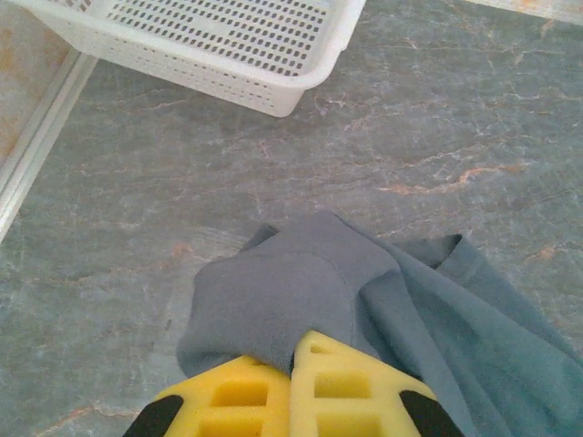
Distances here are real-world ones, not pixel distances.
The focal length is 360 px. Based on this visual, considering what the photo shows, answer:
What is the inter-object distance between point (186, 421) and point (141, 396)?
0.298 metres

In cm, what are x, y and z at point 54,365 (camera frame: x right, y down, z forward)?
(-20.7, 13.0, 31.5)

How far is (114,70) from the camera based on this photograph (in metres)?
0.422

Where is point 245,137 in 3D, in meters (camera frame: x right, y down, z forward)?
(-0.046, -0.091, 0.400)

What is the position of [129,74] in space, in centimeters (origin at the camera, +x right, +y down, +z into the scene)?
(-18.6, -17.2, 42.1)

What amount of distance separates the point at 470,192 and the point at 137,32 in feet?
1.211

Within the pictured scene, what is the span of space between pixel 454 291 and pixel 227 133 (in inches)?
11.14

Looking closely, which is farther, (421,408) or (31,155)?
(31,155)

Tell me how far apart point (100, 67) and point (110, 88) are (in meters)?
0.034

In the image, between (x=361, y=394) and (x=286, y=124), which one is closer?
(x=361, y=394)

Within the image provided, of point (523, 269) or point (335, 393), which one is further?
point (523, 269)

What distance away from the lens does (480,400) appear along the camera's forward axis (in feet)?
1.015

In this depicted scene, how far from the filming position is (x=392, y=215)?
0.378 metres

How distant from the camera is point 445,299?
1.054ft

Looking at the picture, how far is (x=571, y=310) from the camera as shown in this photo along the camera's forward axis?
1.161 ft

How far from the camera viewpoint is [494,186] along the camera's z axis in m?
0.396

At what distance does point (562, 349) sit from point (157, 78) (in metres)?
0.507

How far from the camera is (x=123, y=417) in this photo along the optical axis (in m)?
0.304

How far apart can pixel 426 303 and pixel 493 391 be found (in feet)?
0.303

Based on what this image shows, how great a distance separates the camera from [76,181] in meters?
0.373

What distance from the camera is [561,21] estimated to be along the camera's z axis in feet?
1.594

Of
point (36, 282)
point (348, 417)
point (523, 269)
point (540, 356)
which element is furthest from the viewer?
point (523, 269)

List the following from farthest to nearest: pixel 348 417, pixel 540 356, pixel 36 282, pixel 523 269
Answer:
pixel 523 269
pixel 36 282
pixel 540 356
pixel 348 417
